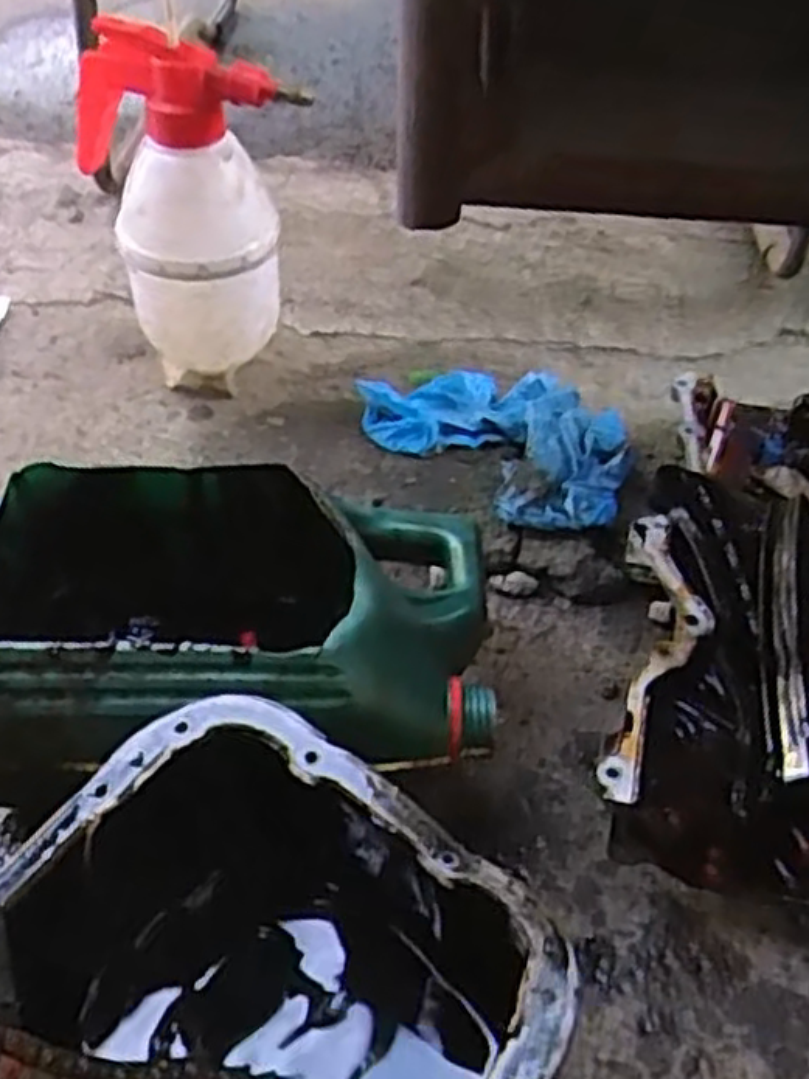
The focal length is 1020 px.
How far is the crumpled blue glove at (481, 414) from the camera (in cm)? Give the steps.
Edge pixels: (363, 434), (629, 441)
Actual size ≈ 19.8 cm
Apparent size = √((629 - 363)² + (441 - 434)²) = 266 px
Depth = focal length × actual size / apparent size = 1020 × 19.8 / 266 = 75.9 cm
